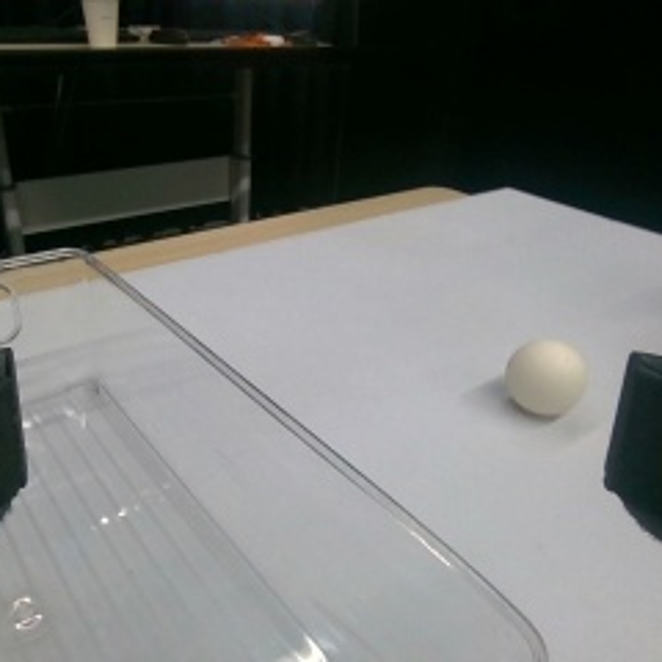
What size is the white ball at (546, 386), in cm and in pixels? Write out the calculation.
Physical size ≈ 3.9 cm
Edge pixels: (546, 340), (546, 415)
Apparent size = 415 - 340 = 75 px
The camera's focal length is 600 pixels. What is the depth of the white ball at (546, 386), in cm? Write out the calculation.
Distance = focal length * physical size / apparent size = 600 * 3.9 / 75 = 31.2 cm
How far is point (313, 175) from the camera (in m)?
2.086
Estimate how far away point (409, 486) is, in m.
0.276
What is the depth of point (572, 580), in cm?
23.4
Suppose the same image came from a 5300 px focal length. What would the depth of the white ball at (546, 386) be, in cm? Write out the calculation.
Distance = focal length * physical size / apparent size = 5300 * 3.9 / 75 = 275.6 cm
